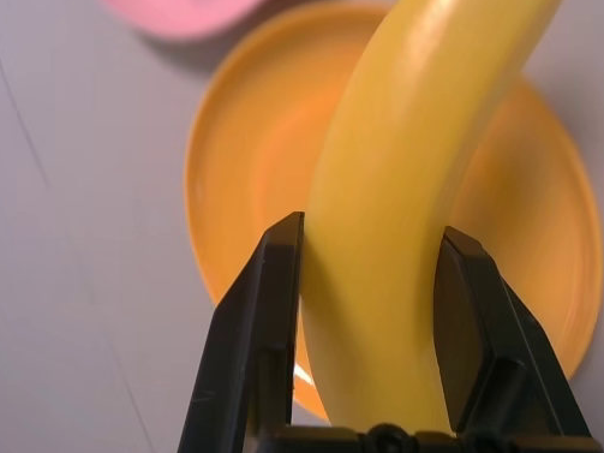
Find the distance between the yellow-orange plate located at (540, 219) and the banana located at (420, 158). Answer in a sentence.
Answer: It comes to 9.6 centimetres.
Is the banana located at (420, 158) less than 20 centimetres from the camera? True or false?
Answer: true
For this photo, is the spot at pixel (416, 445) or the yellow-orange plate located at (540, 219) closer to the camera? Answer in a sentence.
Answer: The spot at pixel (416, 445) is closer.
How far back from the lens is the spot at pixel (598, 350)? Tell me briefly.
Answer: 17.6 centimetres.
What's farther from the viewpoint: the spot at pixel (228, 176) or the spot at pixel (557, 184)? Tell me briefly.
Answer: The spot at pixel (228, 176), by depth.
